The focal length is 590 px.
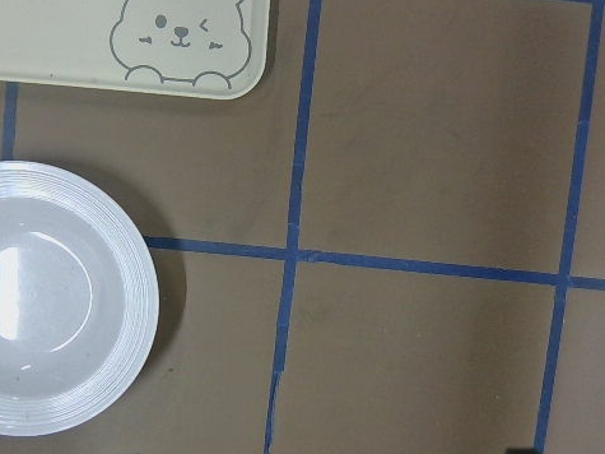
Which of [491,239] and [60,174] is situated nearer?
[60,174]

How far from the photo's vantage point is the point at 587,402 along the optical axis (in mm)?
532

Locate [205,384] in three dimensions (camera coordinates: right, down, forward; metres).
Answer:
(-0.085, 0.138, 0.511)

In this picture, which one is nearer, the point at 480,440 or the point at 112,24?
the point at 112,24

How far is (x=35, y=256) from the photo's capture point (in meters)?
0.489

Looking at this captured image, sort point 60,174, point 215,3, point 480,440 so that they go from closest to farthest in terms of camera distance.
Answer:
point 60,174 → point 215,3 → point 480,440

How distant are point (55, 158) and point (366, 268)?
0.280 metres

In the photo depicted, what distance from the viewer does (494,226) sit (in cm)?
52.0

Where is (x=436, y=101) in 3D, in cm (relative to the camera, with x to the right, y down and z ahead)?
(11.3, -10.6, 51.2)

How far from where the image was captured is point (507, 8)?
0.512 meters

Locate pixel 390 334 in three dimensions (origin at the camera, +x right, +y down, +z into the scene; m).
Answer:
(0.077, 0.094, 0.519)

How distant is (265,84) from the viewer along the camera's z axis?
502 mm

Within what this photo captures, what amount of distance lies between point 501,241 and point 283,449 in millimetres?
263

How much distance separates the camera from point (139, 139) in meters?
0.497

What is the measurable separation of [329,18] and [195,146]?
0.154 m

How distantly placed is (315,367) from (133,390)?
161 mm

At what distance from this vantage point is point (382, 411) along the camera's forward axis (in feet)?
1.710

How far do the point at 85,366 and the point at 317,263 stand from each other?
0.214 meters

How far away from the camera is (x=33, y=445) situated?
0.504m

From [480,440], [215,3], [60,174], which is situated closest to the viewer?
[60,174]

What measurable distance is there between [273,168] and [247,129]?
0.039m

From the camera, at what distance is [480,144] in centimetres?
51.6
